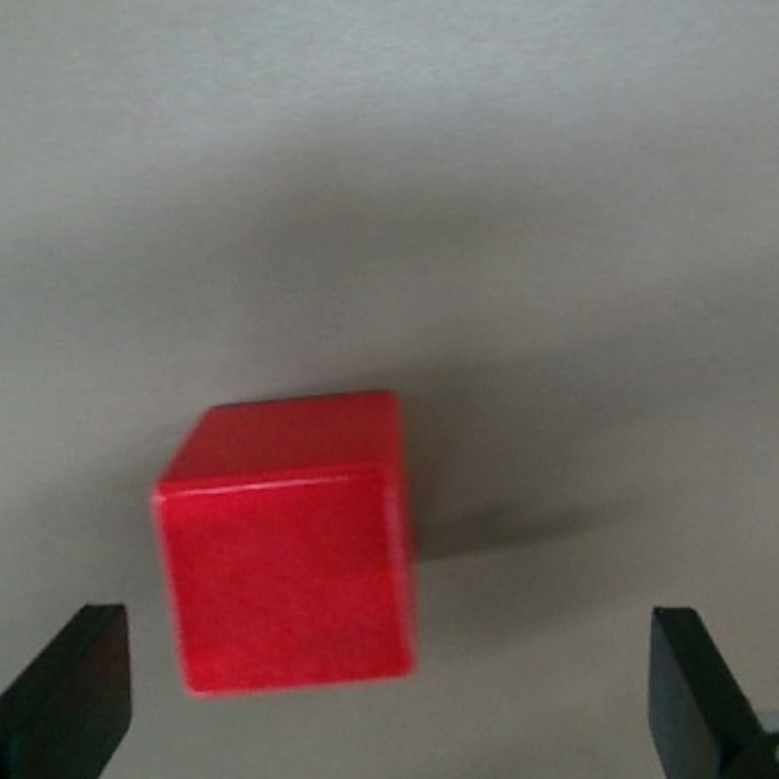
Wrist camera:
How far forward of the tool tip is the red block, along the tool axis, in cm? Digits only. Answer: 2.7
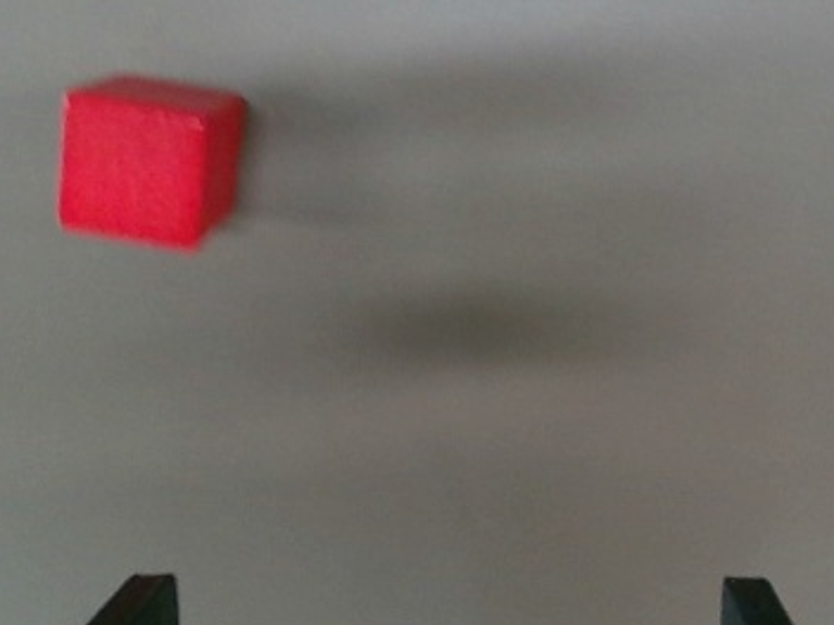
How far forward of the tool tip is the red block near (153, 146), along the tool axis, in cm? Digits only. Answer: 16.4
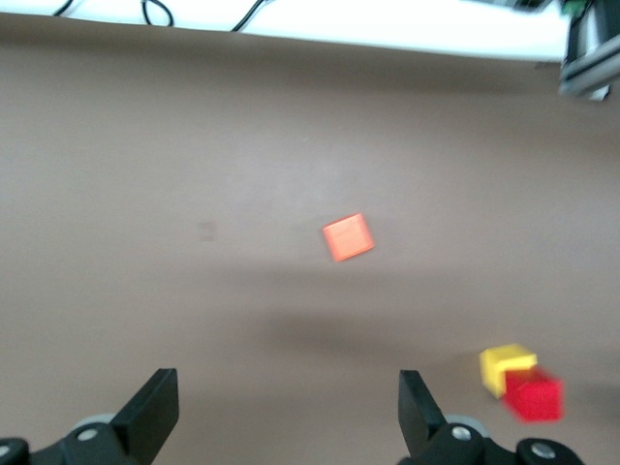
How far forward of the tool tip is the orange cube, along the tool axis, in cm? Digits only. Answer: 35.2
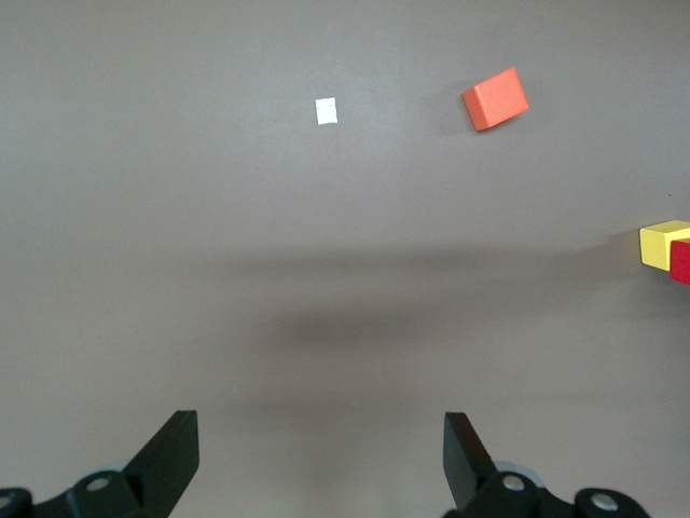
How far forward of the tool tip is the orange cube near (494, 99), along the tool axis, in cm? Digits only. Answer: 33.9
